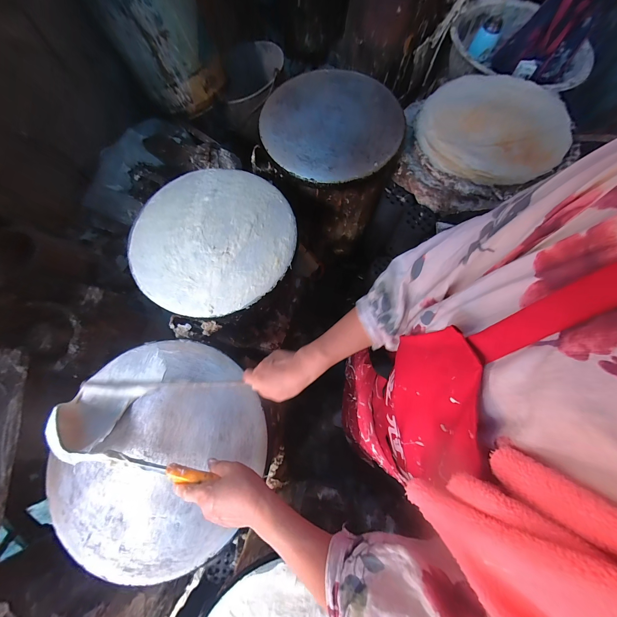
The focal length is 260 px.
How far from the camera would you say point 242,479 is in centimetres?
36.0

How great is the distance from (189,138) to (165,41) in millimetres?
239

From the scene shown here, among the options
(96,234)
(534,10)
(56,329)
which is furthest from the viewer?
(534,10)

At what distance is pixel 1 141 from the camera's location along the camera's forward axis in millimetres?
693

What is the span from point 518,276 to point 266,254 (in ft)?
1.53

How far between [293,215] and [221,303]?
0.26 m

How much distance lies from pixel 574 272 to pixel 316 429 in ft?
4.26

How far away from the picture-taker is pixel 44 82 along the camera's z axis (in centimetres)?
71.4

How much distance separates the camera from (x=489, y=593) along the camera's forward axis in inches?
7.16

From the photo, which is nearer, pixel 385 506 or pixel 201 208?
pixel 201 208

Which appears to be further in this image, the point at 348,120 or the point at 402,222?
the point at 402,222

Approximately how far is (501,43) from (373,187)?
1.10 meters

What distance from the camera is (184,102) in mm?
823

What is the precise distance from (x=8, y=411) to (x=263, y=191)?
663 millimetres

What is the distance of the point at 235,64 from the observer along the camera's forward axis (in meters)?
1.01

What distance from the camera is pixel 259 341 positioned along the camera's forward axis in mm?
892

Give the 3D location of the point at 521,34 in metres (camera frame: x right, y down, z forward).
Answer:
(0.870, -1.121, 1.073)

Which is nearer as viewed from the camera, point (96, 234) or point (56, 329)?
point (56, 329)

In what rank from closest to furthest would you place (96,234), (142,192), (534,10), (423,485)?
(423,485)
(142,192)
(96,234)
(534,10)

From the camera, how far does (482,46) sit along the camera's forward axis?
3.348 ft

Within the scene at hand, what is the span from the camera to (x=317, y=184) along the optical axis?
0.65m

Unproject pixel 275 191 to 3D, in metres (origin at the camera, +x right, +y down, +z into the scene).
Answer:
(-0.079, -0.283, 0.631)

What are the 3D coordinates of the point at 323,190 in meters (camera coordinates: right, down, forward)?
(0.038, -0.304, 0.677)
